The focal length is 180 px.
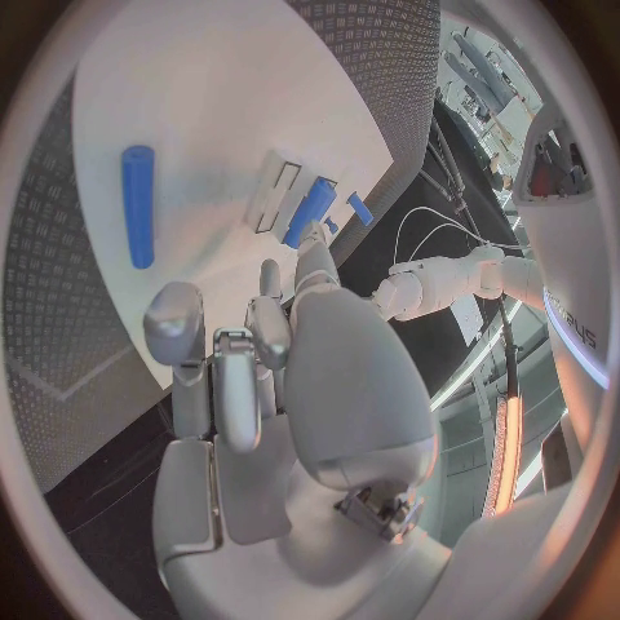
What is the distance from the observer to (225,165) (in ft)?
0.27

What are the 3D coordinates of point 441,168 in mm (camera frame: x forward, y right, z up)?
(513, 584, 482)

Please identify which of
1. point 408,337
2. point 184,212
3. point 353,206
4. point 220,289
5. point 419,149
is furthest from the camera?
point 408,337

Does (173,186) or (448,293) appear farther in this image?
(448,293)

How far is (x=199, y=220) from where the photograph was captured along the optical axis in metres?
0.10

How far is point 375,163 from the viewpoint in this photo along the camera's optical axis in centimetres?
21.7

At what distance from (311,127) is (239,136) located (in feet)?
0.19

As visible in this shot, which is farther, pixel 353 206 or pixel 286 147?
pixel 353 206

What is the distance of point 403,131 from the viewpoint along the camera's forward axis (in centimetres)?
19.0

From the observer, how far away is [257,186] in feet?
0.37

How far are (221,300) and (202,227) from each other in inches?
4.12

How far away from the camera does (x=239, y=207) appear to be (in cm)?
11.6

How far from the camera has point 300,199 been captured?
138 millimetres

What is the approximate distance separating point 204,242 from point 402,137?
1.030 ft

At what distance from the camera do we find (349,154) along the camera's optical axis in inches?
6.20

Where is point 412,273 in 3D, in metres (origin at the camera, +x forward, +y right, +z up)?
(0.346, 0.244, 0.066)

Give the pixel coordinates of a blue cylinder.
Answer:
(137, 206)

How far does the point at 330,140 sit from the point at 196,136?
0.363 feet
